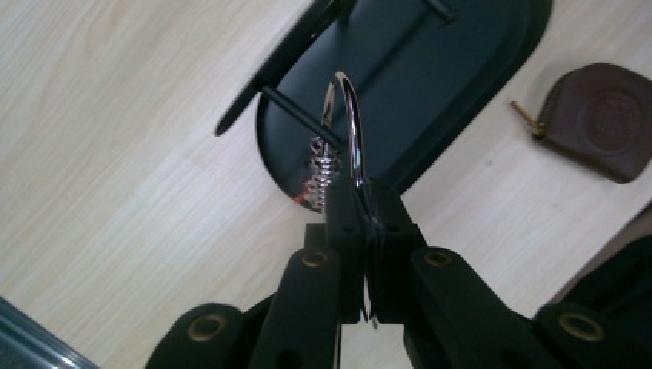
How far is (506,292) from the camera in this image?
1.112ft

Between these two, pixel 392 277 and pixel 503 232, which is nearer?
pixel 392 277

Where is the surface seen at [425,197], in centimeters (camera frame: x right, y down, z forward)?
(9.5, 1.2, 32.1)

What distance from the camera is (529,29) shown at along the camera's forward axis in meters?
0.302

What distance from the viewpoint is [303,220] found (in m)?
0.316

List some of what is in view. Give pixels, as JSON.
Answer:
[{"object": "large metal key ring", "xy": [346, 131]}]

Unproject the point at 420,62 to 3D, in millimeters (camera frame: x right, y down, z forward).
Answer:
(86, -111, 302)

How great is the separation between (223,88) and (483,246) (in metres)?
0.291

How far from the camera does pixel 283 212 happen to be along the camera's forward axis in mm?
315

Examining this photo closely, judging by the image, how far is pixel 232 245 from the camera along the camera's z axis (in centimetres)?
31.6

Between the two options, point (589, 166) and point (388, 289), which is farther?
point (589, 166)

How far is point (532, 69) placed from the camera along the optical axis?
1.022ft

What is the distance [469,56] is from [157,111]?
287mm

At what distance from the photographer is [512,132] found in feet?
1.042

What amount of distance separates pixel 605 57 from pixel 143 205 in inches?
17.91

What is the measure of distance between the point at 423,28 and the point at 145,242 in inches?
12.67

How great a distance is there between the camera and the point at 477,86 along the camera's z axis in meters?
0.308

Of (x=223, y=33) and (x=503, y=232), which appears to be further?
(x=503, y=232)
